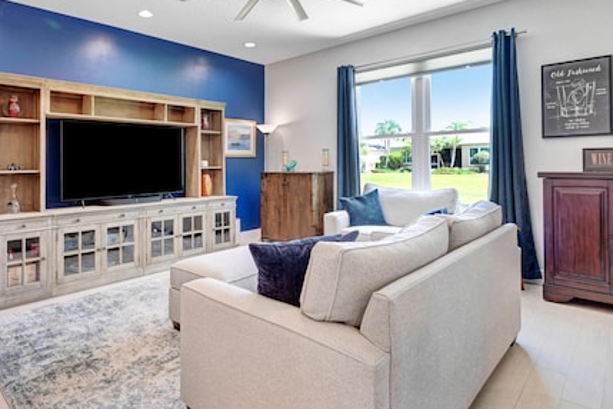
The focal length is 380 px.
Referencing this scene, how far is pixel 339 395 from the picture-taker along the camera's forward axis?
1.18 m

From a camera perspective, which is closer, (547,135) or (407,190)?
(547,135)

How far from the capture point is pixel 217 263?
2.49m

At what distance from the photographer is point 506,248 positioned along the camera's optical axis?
228cm

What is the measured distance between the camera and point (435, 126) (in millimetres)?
4545

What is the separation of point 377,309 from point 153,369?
160 centimetres

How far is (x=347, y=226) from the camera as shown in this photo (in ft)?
13.9

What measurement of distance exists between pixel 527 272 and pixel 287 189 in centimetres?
276

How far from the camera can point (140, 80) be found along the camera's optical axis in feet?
14.0

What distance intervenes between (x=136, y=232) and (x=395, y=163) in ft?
10.5

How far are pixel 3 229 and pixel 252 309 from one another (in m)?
2.75

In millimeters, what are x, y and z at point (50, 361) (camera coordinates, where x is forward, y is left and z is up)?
(2202, 1536, -927)

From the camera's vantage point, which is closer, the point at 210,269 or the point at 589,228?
the point at 210,269

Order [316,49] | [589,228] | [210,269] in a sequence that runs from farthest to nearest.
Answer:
[316,49] > [589,228] > [210,269]

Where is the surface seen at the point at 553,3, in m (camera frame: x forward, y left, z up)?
(3.54, -2.25, 1.86)

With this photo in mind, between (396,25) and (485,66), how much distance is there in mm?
1067

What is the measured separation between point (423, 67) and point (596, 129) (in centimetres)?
179

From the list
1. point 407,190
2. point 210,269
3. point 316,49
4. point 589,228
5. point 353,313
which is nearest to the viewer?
point 353,313

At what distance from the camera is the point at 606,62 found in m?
3.35

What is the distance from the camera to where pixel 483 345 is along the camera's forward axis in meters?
1.94

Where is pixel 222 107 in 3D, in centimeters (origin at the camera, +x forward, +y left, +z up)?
(481, 113, 129)

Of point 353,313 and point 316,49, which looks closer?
point 353,313

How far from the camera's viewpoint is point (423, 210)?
411 centimetres
